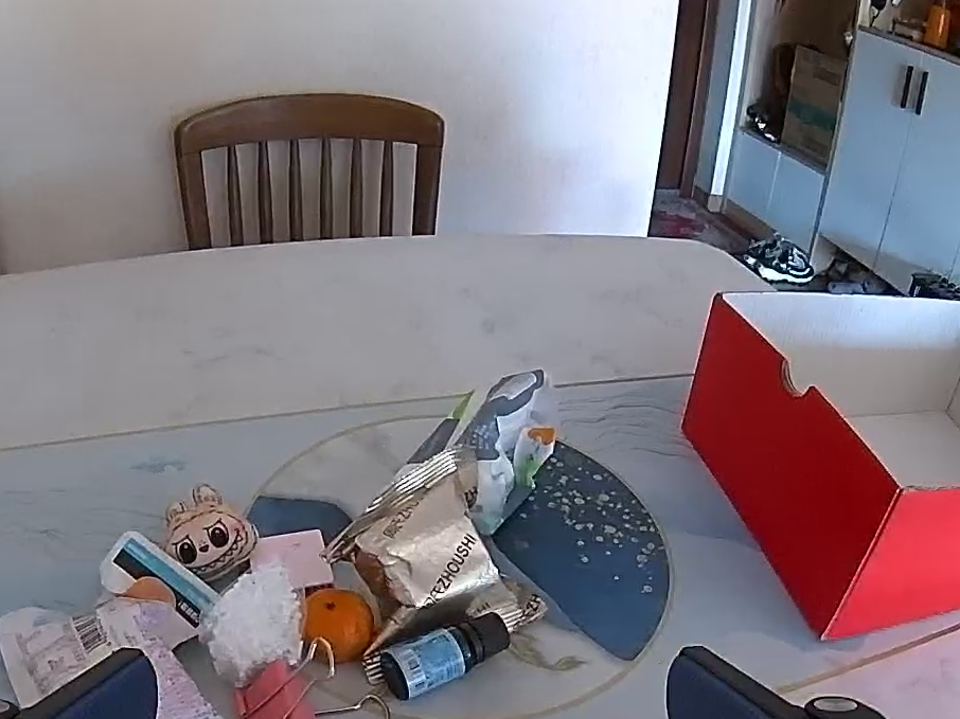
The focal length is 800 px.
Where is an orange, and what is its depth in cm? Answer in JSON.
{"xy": [336, 618], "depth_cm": 37.2}
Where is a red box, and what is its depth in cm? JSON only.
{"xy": [954, 493], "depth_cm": 32.7}
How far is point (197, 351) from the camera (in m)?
0.617
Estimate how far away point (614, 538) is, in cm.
46.1
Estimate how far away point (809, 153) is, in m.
2.546
